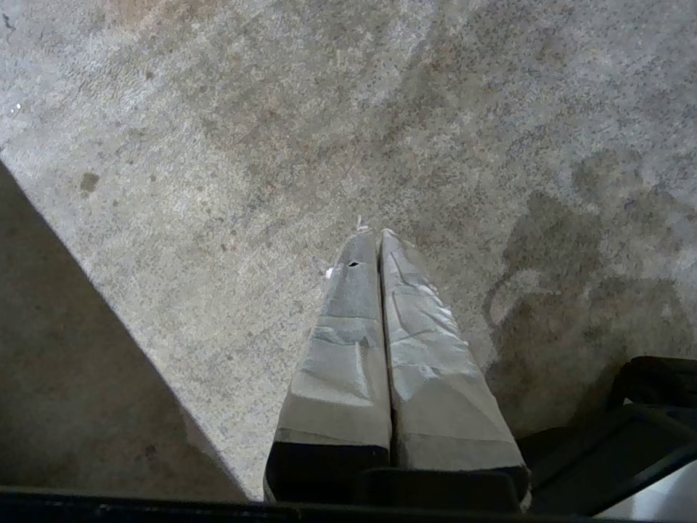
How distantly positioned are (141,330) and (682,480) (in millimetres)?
511

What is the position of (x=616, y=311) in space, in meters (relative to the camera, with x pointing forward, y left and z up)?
(0.537, -0.302, -0.057)

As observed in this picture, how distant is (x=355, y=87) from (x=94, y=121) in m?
0.291

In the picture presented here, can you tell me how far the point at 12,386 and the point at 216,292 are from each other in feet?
0.908

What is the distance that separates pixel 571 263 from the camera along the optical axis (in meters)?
0.530

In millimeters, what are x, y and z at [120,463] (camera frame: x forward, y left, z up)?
(552, 277, -246)

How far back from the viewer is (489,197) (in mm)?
522

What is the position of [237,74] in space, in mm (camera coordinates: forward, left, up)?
(507, 122, 203)

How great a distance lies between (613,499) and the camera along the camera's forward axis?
304 mm

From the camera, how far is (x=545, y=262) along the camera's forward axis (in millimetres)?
530

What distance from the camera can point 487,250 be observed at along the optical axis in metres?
0.528

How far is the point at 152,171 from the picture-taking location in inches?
20.34

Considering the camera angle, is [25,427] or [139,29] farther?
[25,427]

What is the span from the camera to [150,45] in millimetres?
504

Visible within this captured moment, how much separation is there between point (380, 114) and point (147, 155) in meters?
0.263

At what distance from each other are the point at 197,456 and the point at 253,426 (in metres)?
0.080

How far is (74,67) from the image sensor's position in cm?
50.6

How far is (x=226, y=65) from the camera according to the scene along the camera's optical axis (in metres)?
0.506

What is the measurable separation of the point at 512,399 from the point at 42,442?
0.565 m
